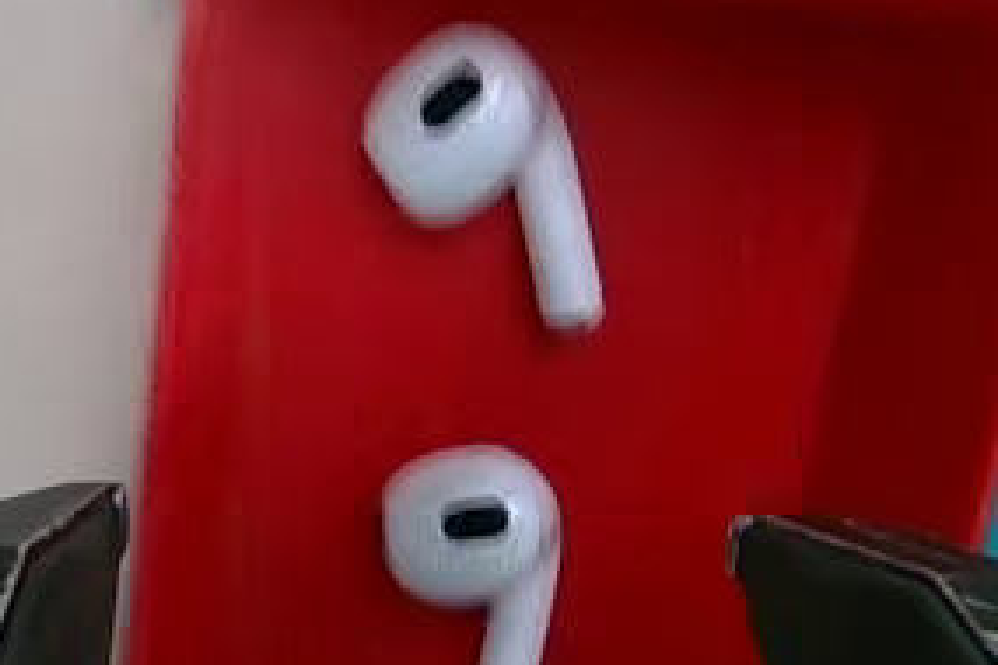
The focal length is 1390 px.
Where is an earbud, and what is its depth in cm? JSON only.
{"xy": [467, 124], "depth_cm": 11.8}
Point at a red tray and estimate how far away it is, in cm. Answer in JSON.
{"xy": [800, 110], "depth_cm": 12.9}
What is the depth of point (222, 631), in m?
0.136
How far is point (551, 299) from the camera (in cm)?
12.7
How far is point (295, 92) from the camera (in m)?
0.125
